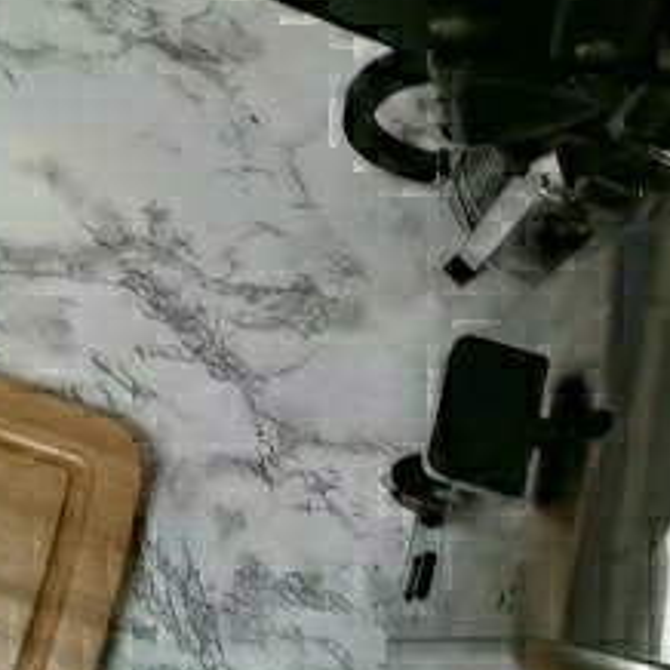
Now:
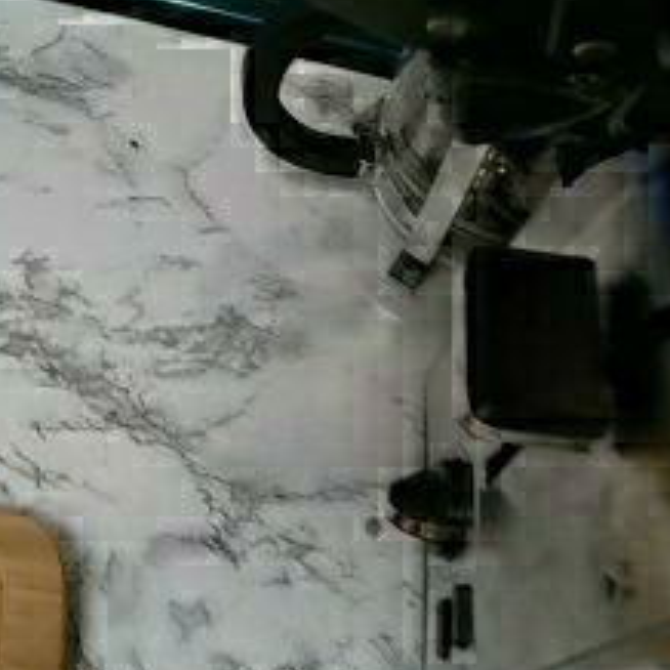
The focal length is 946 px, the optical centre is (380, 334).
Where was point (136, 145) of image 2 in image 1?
[256, 121]
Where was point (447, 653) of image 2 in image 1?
[409, 597]
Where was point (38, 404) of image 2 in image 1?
[143, 332]
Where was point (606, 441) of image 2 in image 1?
[526, 498]
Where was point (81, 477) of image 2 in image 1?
[166, 397]
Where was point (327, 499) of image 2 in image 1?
[353, 450]
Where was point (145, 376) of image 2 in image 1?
[229, 323]
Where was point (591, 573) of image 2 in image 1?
[496, 584]
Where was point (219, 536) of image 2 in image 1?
[263, 463]
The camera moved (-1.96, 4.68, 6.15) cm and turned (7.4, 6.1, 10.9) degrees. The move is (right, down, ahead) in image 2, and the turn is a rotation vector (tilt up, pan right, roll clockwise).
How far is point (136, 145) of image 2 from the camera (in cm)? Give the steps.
Same point in image 1: (256, 121)
Lens distortion: small
With the camera's turn undone = (256, 121) rotated by (-7.4, -6.1, -10.9) degrees = (129, 279)
Shift in y = 279 - 145 = 134 px
Pixels from centre = 279 - 334 = -55 px
Depth = (focal length * move down - pixels from centre * move ahead) / shift = (946 * 4.68 - (-55) * 6.15) / 134 = (4427.28 - (-338.25)) / 134 = 4765.53 / 134 = 35.6 cm
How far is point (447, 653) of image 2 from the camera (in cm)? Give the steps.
Same point in image 1: (409, 597)
Lens distortion: small
With the camera's turn undone = (409, 597) rotated by (-7.4, -6.1, -10.9) degrees = (371, 732)
Shift in y = 732 - 653 = 79 px
Pixels from centre = 732 - 334 = 398 px
Depth = (focal length * move down - pixels from centre * move ahead) / shift = (946 * 4.68 - 398 * 6.15) / 79 = (4427.28 - 2447.7) / 79 = 1979.58 / 79 = 25.1 cm
